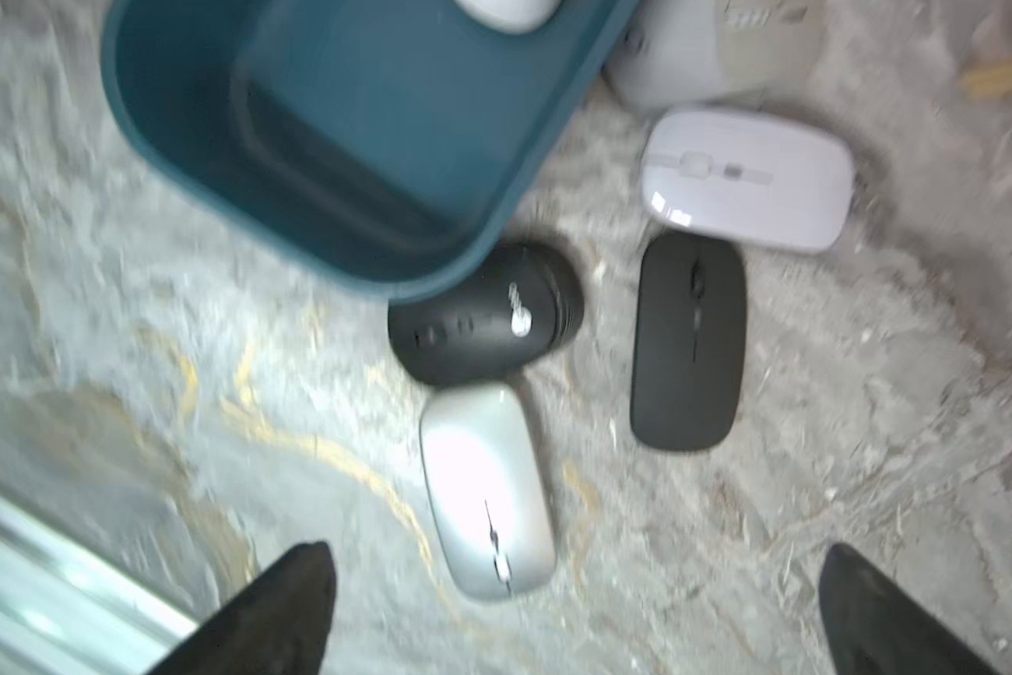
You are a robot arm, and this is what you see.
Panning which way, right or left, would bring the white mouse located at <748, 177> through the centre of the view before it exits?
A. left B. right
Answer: B
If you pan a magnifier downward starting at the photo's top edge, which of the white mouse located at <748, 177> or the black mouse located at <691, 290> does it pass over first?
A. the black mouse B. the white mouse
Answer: B
